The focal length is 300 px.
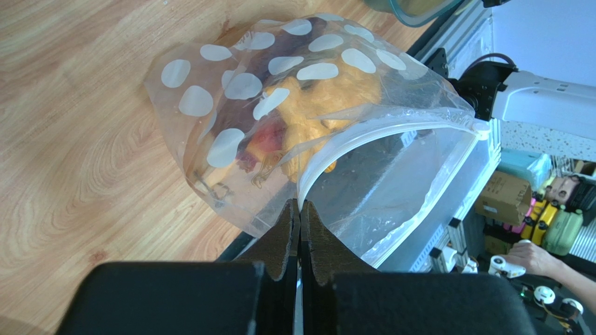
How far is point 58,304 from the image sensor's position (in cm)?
28.5

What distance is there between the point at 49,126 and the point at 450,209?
2.891 feet

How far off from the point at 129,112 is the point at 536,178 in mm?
3817

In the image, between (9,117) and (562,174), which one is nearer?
(9,117)

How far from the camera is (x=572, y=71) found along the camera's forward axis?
663 millimetres

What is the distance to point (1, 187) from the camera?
0.776 feet

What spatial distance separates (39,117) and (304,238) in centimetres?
26.3

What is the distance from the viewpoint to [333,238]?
96mm

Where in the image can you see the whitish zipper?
(391, 126)

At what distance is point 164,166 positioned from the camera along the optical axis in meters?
0.313

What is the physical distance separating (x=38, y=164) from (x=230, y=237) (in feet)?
0.699

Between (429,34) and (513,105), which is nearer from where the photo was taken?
(513,105)

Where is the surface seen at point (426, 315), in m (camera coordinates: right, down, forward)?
(0.012, 0.014, 0.030)

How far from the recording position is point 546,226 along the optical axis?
343.8 centimetres

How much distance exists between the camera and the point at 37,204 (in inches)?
9.99

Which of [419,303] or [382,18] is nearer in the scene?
[419,303]

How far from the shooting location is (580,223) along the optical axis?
326.7 cm

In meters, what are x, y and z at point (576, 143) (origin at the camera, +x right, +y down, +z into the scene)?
(1.978, -0.194, 2.155)

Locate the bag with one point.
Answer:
(231,104)
